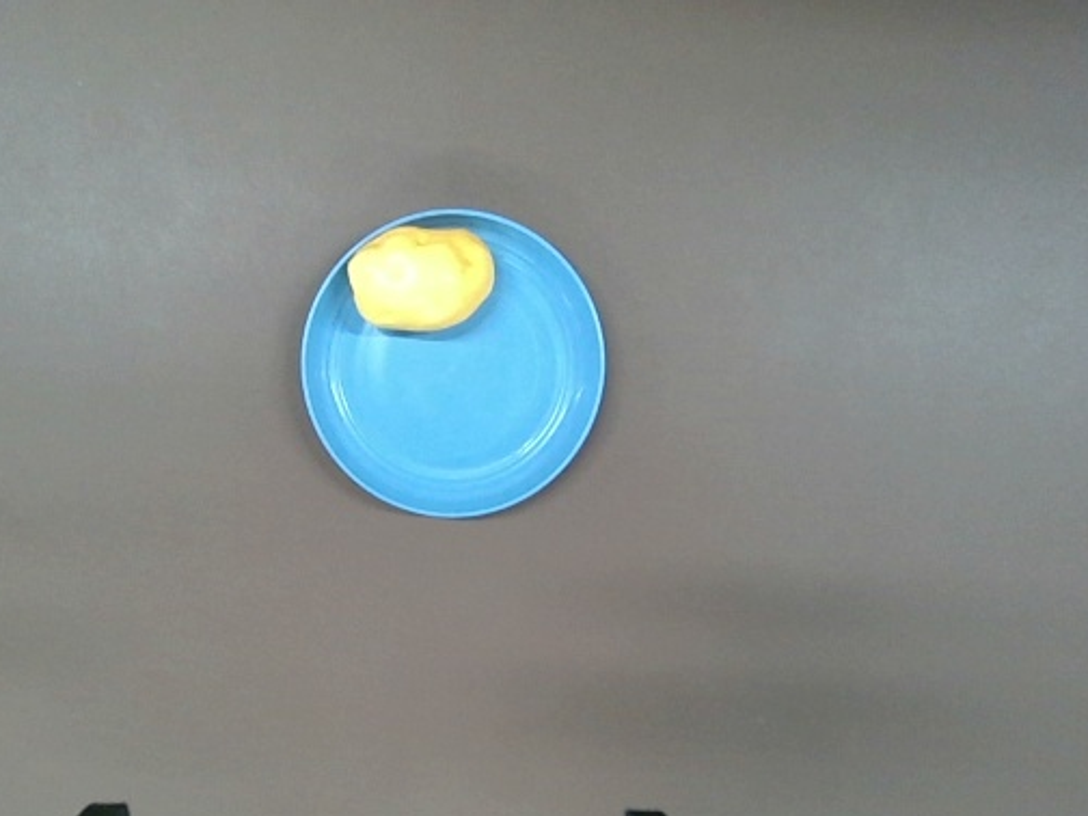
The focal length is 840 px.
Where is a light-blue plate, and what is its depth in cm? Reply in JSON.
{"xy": [456, 422], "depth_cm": 56.6}
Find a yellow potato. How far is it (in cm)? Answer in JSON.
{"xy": [422, 279], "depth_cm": 50.5}
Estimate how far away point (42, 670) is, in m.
0.62
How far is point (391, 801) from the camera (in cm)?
62.8
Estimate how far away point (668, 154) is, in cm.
54.0
